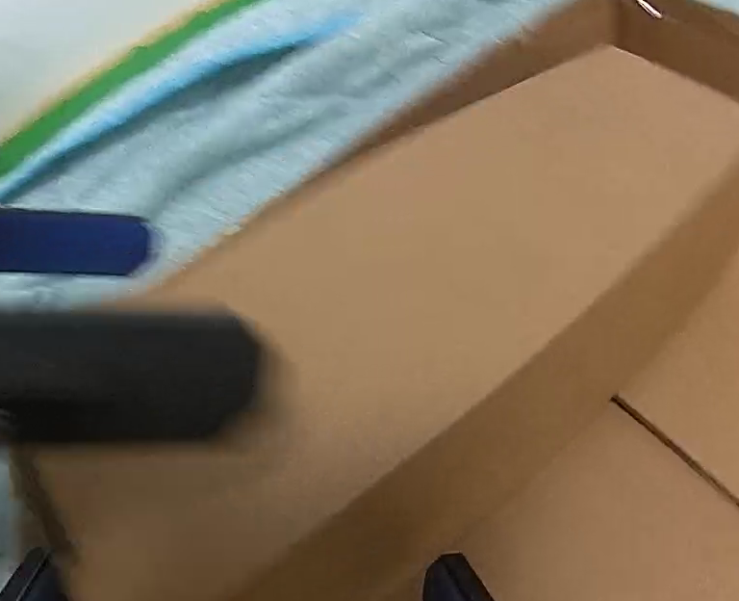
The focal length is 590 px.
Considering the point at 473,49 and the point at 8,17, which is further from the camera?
the point at 8,17

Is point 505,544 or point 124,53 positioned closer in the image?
point 505,544

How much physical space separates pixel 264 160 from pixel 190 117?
10.7 cm

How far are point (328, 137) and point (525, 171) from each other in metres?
0.196

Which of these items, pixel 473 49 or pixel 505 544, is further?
pixel 473 49

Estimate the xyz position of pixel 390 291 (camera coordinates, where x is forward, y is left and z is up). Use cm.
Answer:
(19.0, -0.7, 0.3)

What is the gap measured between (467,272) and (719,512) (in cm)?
12.7

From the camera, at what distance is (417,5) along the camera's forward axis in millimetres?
453

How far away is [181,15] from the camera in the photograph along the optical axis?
28.06 inches

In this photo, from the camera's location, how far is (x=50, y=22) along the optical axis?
0.606 metres

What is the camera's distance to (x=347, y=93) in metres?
0.418

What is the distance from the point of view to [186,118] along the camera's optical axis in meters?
0.443

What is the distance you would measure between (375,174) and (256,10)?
365 mm

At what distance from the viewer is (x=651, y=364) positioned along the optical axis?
0.221 m

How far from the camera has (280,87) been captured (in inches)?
16.59

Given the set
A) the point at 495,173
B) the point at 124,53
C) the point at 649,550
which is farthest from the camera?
the point at 124,53

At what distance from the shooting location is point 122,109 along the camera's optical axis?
0.442 m

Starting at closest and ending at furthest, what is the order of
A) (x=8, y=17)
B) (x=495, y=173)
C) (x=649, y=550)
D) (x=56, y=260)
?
(x=56, y=260), (x=649, y=550), (x=495, y=173), (x=8, y=17)

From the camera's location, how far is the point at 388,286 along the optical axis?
192 mm

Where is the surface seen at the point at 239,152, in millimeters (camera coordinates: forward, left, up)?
(401, 88, 106)

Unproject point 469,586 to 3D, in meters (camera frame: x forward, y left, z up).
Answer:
(0.099, -0.020, -0.051)

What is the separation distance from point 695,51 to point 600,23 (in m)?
0.057

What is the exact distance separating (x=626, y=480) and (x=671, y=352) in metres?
0.060
